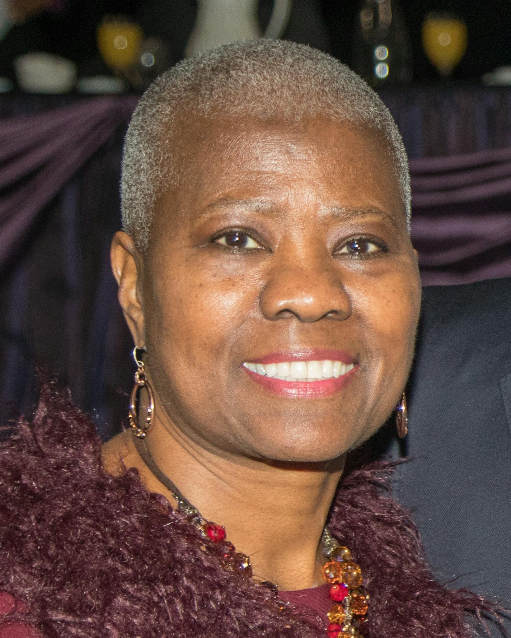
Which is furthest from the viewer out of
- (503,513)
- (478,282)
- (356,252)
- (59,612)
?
(478,282)

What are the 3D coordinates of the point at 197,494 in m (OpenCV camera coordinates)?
(-0.09, 0.28, 1.39)

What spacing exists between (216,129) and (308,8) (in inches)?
76.2

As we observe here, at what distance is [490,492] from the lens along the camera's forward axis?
171cm

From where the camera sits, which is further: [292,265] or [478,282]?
[478,282]

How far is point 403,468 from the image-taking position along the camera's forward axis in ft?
5.85

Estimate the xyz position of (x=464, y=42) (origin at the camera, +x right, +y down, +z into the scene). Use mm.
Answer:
(737, -977, 3074)

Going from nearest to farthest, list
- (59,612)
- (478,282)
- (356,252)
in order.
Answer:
1. (59,612)
2. (356,252)
3. (478,282)

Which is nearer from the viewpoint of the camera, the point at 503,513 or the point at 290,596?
the point at 290,596

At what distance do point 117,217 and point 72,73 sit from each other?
2.26 ft

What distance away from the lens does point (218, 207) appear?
1276 millimetres

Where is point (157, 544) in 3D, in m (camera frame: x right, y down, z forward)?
(-0.14, 0.32, 1.25)

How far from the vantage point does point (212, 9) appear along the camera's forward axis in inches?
111

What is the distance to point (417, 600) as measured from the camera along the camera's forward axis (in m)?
1.50

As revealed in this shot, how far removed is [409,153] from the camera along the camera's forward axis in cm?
249

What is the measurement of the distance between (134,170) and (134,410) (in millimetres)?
393

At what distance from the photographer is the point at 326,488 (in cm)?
146

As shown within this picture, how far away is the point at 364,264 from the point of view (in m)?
1.33

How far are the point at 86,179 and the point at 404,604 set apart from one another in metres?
1.48

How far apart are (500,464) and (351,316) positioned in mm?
632

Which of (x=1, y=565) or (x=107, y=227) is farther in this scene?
(x=107, y=227)

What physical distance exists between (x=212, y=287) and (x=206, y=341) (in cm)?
8

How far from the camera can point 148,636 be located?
1.17 m
